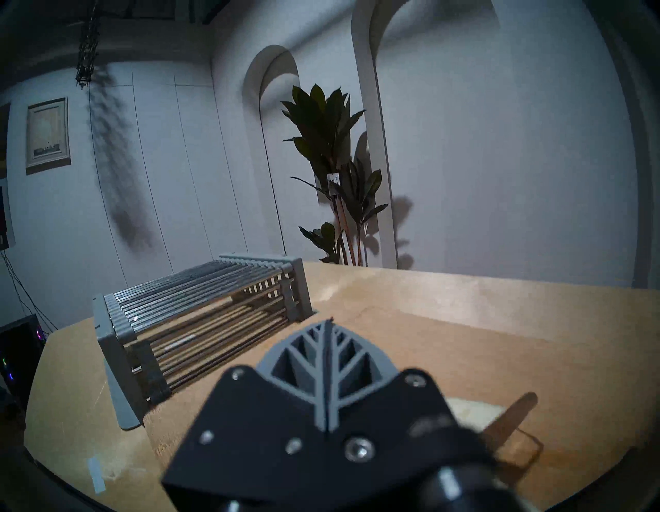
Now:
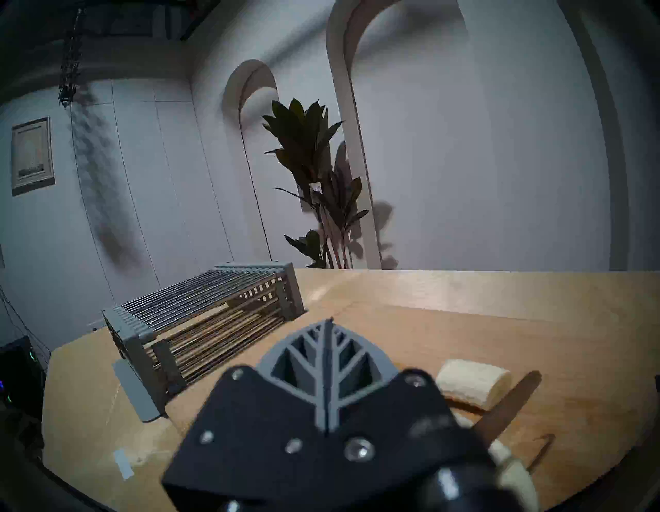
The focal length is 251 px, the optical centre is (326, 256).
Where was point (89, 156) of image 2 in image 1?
[106, 136]
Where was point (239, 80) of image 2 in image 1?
[260, 66]
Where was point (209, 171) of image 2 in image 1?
[226, 157]
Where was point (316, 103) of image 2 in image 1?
[338, 91]
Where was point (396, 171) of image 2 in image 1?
[418, 165]
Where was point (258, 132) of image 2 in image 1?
[277, 118]
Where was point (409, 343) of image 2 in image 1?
[436, 367]
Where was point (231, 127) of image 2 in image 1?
[251, 113]
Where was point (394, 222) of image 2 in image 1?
[413, 218]
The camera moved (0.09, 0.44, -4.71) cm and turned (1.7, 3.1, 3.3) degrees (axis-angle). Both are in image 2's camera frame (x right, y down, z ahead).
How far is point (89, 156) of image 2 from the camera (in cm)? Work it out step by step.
Same point in image 1: (106, 136)
Lens distortion: too large to triangulate
Depth ≈ 170.4 cm
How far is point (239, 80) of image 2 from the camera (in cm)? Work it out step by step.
Same point in image 1: (260, 66)
Lens distortion: too large to triangulate
Depth ≈ 206.0 cm
